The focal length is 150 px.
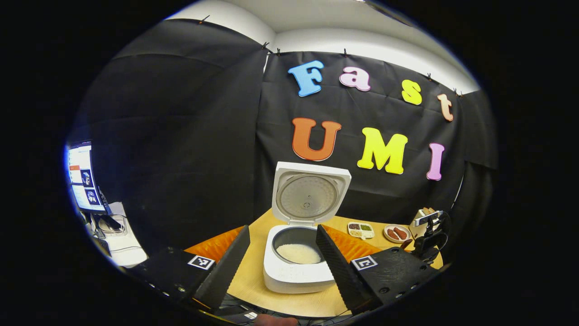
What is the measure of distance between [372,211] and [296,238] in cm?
64.7

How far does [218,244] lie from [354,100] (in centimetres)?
99.8

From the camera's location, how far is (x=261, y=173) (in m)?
1.00

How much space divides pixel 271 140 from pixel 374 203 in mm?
838

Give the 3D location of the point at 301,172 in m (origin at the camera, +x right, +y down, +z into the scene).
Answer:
(0.035, 0.022, 0.387)

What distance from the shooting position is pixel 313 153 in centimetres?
89.9

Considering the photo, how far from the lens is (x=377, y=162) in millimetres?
783

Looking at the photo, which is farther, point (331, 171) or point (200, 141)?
point (200, 141)

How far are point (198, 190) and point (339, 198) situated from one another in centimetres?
67.8

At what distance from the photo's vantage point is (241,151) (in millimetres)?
859

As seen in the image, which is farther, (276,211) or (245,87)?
(245,87)

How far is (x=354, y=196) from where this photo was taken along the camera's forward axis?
83.9 cm

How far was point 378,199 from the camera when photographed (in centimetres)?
79.0

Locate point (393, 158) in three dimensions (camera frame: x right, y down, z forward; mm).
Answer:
(670, -45, 744)

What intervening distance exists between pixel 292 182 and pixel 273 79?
0.93 m

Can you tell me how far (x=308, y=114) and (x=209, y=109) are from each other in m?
0.60

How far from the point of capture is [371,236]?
534 millimetres

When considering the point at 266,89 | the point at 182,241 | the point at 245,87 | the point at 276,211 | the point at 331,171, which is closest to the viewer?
the point at 331,171

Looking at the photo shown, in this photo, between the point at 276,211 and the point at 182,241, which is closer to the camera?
the point at 276,211

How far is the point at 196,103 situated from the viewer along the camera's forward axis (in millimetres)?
556

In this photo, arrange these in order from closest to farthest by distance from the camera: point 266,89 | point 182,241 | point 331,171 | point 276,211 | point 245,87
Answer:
1. point 331,171
2. point 276,211
3. point 182,241
4. point 245,87
5. point 266,89

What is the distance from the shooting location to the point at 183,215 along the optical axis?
22.53 inches

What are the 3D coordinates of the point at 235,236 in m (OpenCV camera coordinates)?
(-0.050, 0.076, 0.114)
